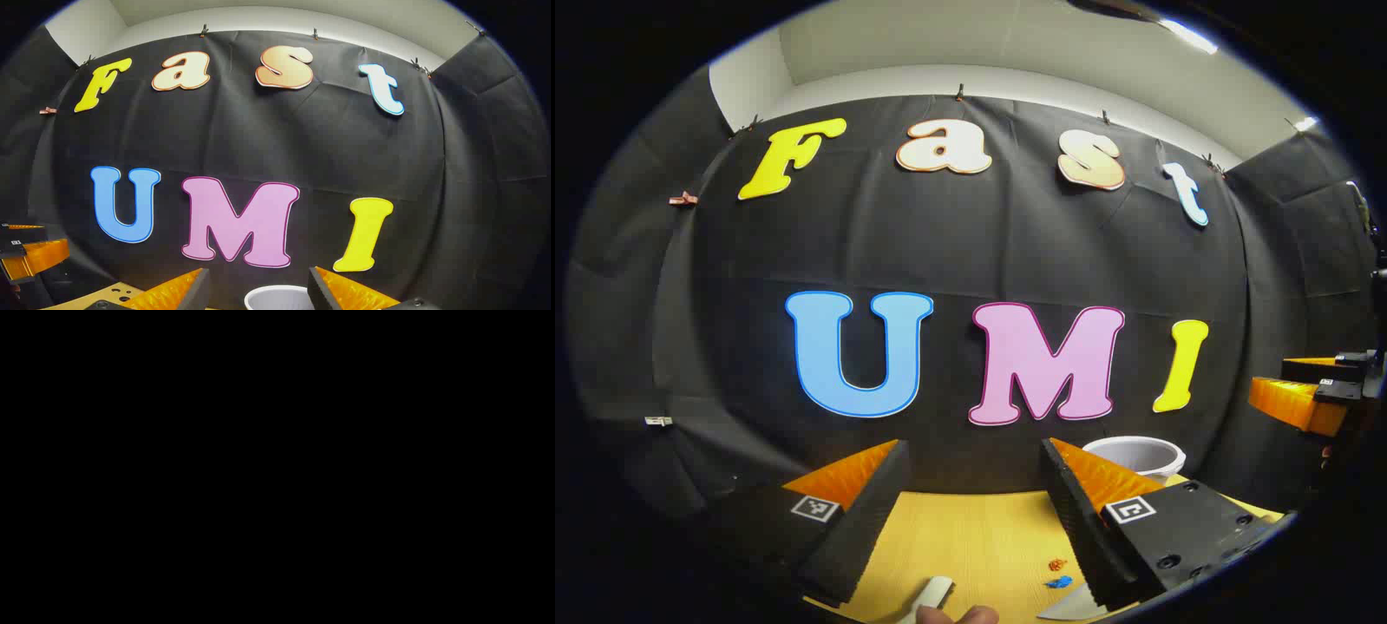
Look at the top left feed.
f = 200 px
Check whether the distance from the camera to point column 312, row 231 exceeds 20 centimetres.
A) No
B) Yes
B)
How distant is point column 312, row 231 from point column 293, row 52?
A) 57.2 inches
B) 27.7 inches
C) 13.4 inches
B)
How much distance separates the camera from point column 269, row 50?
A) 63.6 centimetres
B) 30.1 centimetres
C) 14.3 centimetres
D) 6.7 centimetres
A)
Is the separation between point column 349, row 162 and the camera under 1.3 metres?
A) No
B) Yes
B)
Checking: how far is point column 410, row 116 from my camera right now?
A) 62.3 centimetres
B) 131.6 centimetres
A)
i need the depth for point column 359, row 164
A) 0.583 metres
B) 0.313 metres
A)
